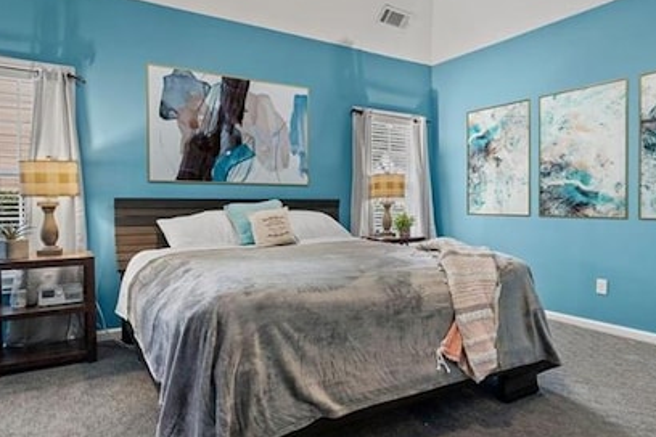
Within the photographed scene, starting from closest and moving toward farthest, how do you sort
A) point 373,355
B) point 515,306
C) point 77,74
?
point 373,355 → point 515,306 → point 77,74

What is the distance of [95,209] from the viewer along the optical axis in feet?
11.4

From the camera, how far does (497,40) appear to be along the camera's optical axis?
464 centimetres

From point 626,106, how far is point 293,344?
3.52m

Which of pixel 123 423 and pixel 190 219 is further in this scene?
pixel 190 219

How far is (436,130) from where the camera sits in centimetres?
540

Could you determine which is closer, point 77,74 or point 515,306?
point 515,306

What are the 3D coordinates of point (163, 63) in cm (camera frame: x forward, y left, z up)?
(370, 140, 131)

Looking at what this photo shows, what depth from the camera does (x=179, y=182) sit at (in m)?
3.80

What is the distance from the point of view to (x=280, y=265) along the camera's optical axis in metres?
2.29

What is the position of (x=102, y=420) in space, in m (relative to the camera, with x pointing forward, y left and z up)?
(2.22, 1.15, -1.02)

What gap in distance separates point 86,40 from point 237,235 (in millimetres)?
1914

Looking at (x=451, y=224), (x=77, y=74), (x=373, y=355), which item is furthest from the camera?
(x=451, y=224)

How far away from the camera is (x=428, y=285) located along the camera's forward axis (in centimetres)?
216

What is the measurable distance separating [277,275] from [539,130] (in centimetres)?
340

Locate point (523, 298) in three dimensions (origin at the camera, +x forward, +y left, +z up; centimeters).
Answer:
(247, -108, -44)

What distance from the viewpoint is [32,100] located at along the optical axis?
10.6ft

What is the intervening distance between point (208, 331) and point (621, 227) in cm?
360

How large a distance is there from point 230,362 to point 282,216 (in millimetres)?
2018

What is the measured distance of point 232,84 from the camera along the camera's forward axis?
3994mm

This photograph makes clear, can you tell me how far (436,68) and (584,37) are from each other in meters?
1.72

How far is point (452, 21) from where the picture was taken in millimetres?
5056

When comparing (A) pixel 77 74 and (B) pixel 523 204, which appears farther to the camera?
(B) pixel 523 204
